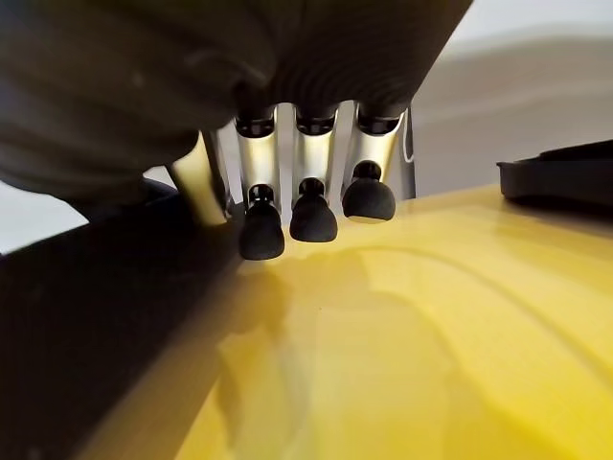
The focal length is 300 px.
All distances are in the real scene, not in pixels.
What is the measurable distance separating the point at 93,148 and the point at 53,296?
45 millimetres

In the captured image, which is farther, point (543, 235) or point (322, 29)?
point (543, 235)

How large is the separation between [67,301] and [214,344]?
0.181 feet

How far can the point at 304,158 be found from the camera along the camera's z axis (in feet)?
0.37

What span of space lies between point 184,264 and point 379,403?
0.292 feet

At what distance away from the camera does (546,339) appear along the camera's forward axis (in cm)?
10.8

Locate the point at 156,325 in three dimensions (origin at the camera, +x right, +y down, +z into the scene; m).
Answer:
(-0.050, 0.030, 0.113)

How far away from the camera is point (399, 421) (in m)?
0.09

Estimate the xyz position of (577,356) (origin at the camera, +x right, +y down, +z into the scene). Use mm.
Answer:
(95, 37, 100)

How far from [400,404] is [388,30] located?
0.10 metres

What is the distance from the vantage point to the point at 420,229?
22.3 cm

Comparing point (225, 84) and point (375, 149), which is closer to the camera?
point (225, 84)

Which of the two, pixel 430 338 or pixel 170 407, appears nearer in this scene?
pixel 170 407

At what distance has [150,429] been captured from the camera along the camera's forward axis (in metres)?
0.09

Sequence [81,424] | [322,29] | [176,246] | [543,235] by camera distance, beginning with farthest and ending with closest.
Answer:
[543,235] → [176,246] → [81,424] → [322,29]

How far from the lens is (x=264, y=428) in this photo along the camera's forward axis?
0.10 metres

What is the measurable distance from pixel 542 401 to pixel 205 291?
0.13 metres

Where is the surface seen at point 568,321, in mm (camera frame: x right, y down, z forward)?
(103, 29, 113)

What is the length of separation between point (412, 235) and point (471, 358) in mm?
118

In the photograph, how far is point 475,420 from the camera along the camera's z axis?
0.334 ft

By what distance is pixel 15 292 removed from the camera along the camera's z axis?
0.08 metres

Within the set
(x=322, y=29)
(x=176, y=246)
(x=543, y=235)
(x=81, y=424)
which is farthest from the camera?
(x=543, y=235)

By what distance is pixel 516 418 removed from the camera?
9.8 centimetres
